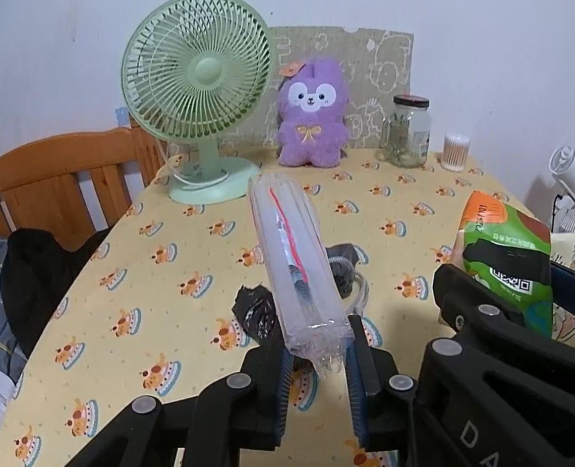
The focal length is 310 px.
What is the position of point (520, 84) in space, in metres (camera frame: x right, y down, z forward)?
(0.583, -0.392, 0.559)

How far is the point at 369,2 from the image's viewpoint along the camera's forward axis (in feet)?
1.656

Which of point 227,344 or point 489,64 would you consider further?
point 489,64

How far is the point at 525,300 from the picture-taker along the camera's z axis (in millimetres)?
102

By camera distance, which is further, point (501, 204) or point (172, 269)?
point (172, 269)

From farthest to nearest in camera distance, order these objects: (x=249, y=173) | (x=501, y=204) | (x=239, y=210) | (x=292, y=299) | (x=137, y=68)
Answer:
(x=249, y=173), (x=239, y=210), (x=137, y=68), (x=501, y=204), (x=292, y=299)

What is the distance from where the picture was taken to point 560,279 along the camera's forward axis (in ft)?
0.346

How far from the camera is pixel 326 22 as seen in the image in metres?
0.538

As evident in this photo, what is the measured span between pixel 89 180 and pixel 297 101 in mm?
589

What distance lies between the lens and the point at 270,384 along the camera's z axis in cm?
7.5

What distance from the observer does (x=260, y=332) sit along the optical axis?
9.83 inches

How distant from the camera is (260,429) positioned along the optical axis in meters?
0.062

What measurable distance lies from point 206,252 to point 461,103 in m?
0.655

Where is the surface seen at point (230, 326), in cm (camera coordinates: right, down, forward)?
(-5.5, 8.7, 28.4)

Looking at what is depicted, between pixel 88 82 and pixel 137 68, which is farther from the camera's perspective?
pixel 88 82

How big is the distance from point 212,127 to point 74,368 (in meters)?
0.353

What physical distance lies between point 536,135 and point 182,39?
87.8 cm

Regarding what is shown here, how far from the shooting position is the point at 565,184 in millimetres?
538

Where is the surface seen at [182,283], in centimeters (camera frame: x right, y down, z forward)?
(-12.0, 5.6, 33.7)

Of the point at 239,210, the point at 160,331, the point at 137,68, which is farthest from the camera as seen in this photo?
the point at 239,210

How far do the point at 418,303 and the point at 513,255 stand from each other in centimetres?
18.8

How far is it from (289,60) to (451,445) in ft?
2.231

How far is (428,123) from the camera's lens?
1.772 feet
